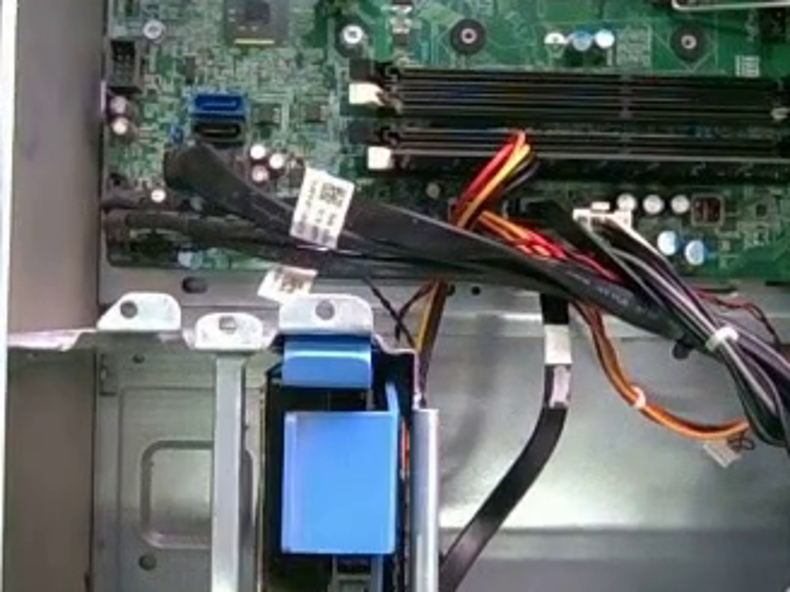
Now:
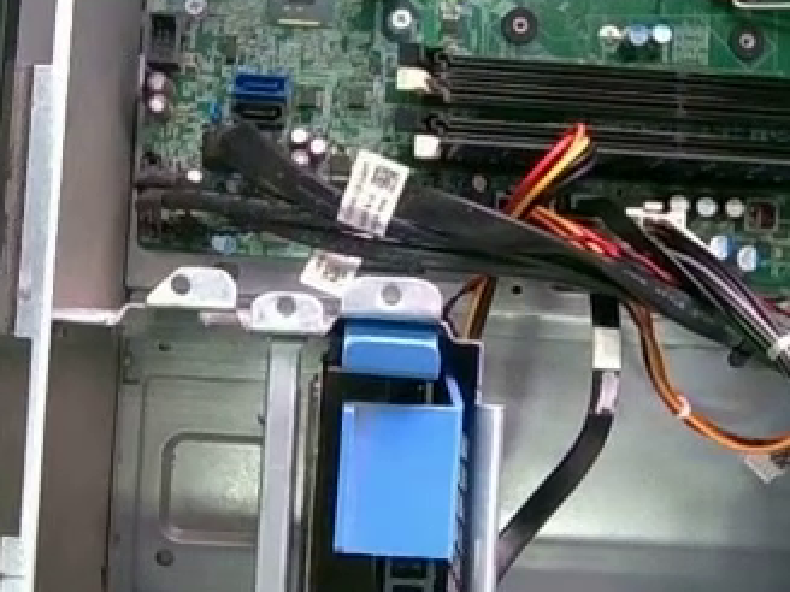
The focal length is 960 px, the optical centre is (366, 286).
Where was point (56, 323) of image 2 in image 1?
[13, 350]
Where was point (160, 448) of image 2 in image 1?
[138, 457]
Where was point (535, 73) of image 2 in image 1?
[485, 81]
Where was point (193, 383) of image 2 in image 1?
[168, 393]
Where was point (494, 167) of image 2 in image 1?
[448, 174]
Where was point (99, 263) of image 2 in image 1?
[69, 283]
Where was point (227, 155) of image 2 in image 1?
[185, 175]
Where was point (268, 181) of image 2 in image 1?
[224, 200]
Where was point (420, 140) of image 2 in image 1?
[373, 152]
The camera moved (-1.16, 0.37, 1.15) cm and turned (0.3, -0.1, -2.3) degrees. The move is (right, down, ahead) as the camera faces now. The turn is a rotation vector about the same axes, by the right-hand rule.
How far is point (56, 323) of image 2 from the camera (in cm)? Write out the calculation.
Match in image 1: (13, 350)
Lens distortion: small
Without the rotation = (13, 350) rotated by (-0.3, 0.1, 2.3) degrees = (12, 341)
Disparity in x = 12 - 56 = -44 px
Pixels from centre = 12 - 366 = -354 px
Depth = (focal length × move right - pixels from centre × move ahead) / disparity = (960 × (-1.16) - (-354) × 1.15) / (-44) = (-1113.6 - (-407.1)) / (-44) = -706.5 / (-44) = 16.1 cm
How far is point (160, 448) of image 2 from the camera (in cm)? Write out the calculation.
Match in image 1: (138, 457)
Lens distortion: small
Without the rotation = (138, 457) rotated by (-0.3, 0.1, 2.3) degrees = (133, 453)
Disparity in x = 133 - 160 = -27 px
Pixels from centre = 133 - 366 = -233 px
Depth = (focal length × move right - pixels from centre × move ahead) / disparity = (960 × (-1.16) - (-233) × 1.15) / (-27) = (-1113.6 - (-267.95)) / (-27) = -845.65 / (-27) = 31.3 cm
